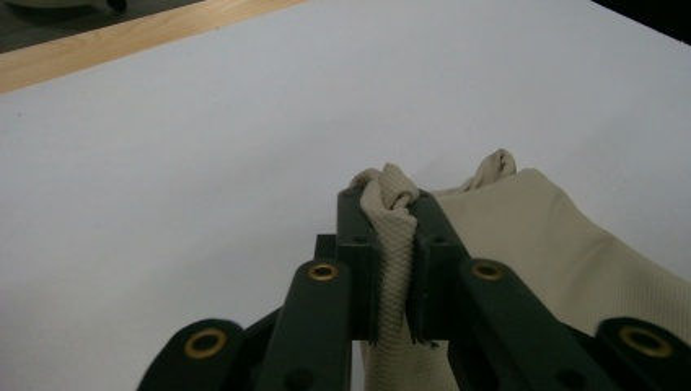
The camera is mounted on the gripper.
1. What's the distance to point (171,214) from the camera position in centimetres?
21 cm, roughly.
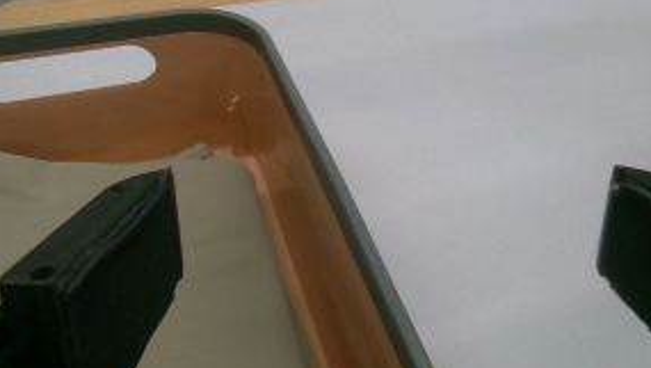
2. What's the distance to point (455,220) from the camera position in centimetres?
27 cm, roughly.
